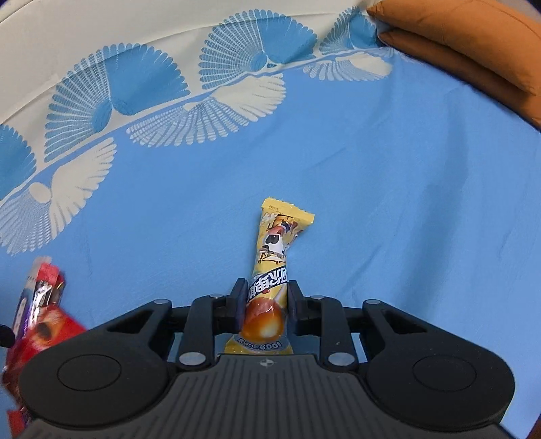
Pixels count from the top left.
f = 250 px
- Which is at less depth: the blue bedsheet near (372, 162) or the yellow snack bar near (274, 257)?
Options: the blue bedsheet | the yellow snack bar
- the yellow snack bar
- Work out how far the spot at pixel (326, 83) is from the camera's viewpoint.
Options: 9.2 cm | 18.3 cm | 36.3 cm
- 36.3 cm
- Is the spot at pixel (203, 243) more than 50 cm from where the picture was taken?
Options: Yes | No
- No
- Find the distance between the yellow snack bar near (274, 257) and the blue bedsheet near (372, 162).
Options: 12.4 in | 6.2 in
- 6.2 in
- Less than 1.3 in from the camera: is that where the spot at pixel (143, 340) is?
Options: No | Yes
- No
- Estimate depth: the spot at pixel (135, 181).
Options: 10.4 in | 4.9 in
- 10.4 in
